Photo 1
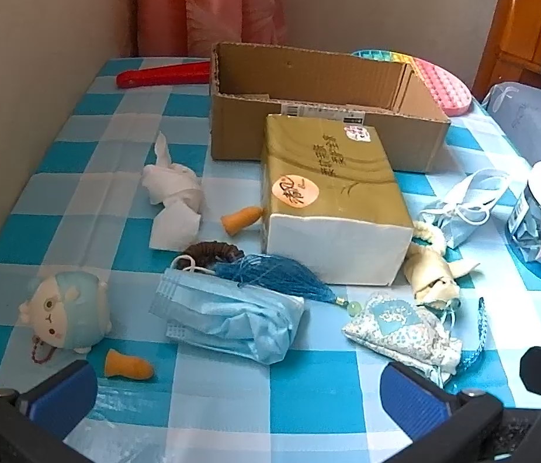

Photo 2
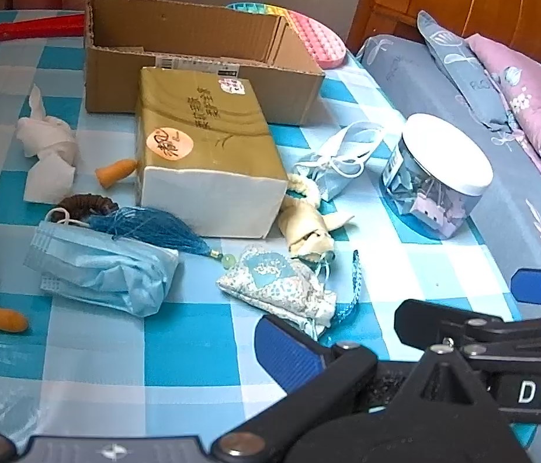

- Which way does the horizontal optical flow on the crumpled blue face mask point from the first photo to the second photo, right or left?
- Left.
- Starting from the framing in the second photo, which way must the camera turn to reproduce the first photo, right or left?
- Left.
